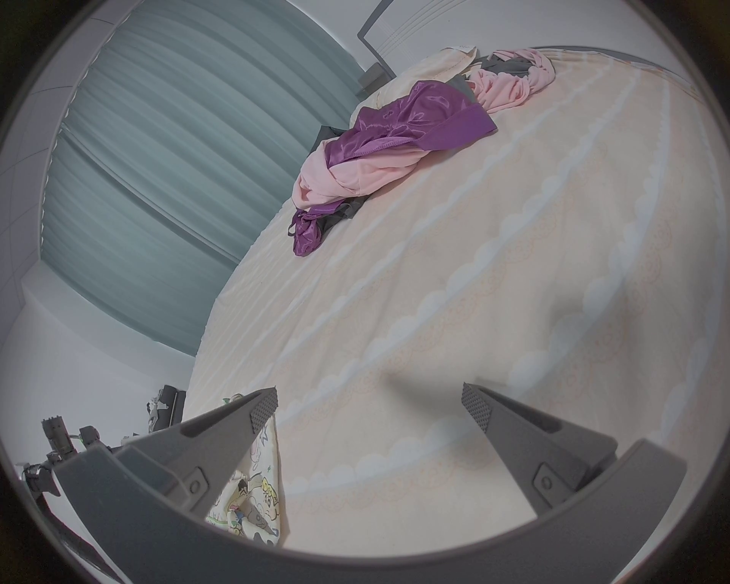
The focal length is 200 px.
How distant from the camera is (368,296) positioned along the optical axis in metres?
0.192

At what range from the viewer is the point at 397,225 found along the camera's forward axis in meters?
0.216

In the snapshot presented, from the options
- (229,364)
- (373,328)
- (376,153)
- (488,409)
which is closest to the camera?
(488,409)

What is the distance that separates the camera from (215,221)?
1237 millimetres

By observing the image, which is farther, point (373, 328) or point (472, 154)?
point (472, 154)

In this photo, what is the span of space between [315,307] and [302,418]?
130mm

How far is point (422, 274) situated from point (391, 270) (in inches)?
1.46

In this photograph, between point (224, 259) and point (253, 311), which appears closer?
point (253, 311)

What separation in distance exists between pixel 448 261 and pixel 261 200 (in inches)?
60.95

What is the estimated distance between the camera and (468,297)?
0.408 ft

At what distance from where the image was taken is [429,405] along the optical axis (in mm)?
108

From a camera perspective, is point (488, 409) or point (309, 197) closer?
point (488, 409)

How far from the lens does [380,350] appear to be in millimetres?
152

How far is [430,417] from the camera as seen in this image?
0.103 m

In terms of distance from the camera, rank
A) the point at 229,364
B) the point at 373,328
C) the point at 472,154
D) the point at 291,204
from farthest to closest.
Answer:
the point at 291,204 > the point at 229,364 > the point at 472,154 > the point at 373,328

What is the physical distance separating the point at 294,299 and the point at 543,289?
29.8cm

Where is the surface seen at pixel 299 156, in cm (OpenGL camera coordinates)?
(-46.0, 96.3, -118.5)

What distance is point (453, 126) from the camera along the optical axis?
186 millimetres

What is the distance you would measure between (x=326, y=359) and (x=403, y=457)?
11.4 cm

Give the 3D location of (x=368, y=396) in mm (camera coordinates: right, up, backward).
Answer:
(3, -78, -138)

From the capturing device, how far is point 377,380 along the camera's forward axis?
0.140 m

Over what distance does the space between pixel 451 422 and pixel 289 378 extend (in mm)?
183

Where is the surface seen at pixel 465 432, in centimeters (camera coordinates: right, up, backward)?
(5.5, -7.6, -8.6)
